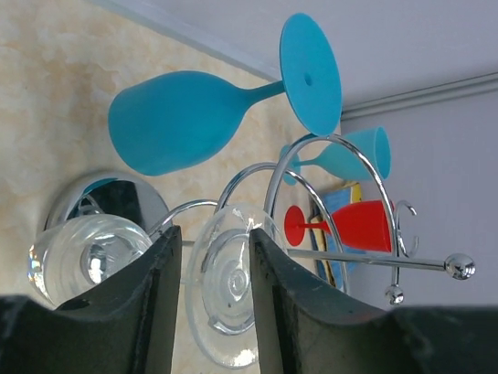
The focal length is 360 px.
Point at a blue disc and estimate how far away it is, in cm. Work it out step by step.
Location: (310, 70)
Endpoints: (293, 15), (327, 135)
Size in the image = √((327 - 293)² + (135 - 15)²) = 125 px
Physical size ≈ 7.3 cm
Distance from the camera = focal length · physical size / size in the image = 360 · 7.3 / 125 = 21.0 cm
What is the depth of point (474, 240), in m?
0.72
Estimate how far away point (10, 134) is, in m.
0.31
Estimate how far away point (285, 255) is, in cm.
11.0
